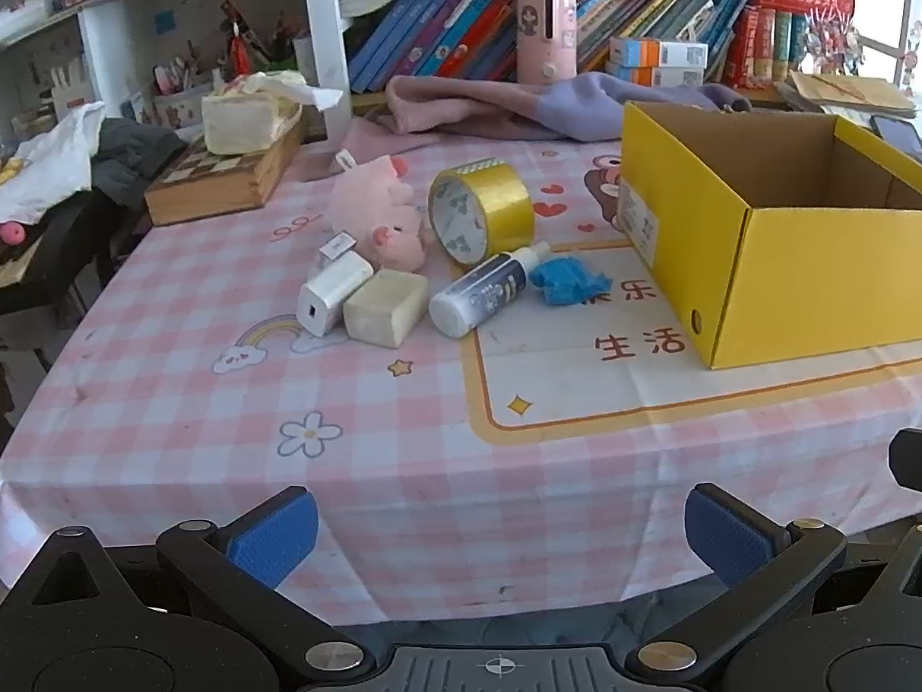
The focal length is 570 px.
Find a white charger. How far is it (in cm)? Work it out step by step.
Position in the image: (334, 294)
Edge pixels: (300, 324), (365, 259)
Span in pixels = √((365 - 300)² + (324 - 259)²) = 92 px
Real span ≈ 6.7 cm
Distance from the camera = focal length × real span / span in pixels = 570 × 6.7 / 92 = 41.5 cm
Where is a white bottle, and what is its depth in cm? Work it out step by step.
Position in the image: (483, 294)
Edge pixels: (477, 265), (505, 306)
Span in pixels = √((505 - 477)² + (306 - 265)²) = 50 px
Real span ≈ 3.6 cm
Distance from the camera = focal length × real span / span in pixels = 570 × 3.6 / 50 = 41.0 cm
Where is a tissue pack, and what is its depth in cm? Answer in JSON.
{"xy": [245, 124], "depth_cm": 56.7}
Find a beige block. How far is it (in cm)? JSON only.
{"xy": [388, 308], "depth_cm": 37.8}
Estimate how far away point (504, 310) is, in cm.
41.9
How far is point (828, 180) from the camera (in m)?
0.510
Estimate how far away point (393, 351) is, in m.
0.387
